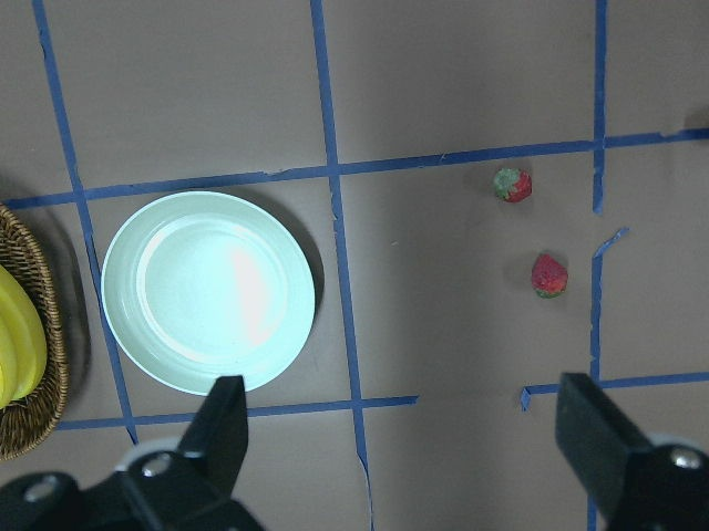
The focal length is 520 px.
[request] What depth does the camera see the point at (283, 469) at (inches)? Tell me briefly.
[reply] 21.5 in from the camera.
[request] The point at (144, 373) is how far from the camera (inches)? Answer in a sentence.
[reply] That's 20.5 in.
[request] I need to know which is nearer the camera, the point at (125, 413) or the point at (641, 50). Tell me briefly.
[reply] The point at (641, 50), by the look of it.
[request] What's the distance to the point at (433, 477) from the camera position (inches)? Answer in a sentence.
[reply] It's about 21.4 in away.
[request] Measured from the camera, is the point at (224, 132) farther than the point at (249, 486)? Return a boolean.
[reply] False
